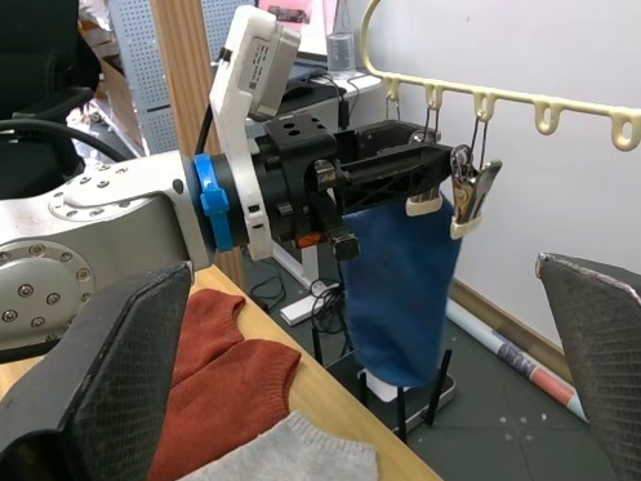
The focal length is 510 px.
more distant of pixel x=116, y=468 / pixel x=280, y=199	pixel x=280, y=199
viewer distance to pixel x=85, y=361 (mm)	66
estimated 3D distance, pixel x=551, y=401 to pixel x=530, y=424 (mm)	87
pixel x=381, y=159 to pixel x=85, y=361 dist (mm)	198
